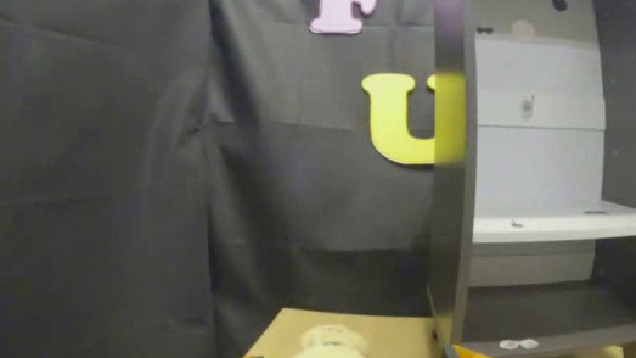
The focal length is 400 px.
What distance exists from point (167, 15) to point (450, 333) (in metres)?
1.203

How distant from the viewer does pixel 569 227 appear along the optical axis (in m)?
0.475

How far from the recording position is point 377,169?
120.0 cm

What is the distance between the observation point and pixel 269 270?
1.213m

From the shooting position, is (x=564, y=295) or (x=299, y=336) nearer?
(x=564, y=295)

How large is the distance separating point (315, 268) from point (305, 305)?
14.5cm

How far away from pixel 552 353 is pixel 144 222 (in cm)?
99.0

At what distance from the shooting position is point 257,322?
3.986 feet

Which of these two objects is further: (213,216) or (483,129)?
(213,216)

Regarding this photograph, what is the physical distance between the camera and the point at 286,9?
1.285 meters

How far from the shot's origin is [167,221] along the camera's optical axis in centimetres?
106.7

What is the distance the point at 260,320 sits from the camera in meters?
1.213

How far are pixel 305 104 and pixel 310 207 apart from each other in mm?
380

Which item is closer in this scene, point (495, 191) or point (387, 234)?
point (495, 191)

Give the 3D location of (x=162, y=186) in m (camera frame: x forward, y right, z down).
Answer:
(1.062, -0.450, 0.030)

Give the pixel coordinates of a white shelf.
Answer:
[574, 223]

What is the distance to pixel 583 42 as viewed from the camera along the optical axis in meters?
0.705

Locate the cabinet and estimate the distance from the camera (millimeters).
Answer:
(538, 112), 742 millimeters

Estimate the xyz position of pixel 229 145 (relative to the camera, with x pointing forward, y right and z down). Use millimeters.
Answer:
(1238, -290, -121)
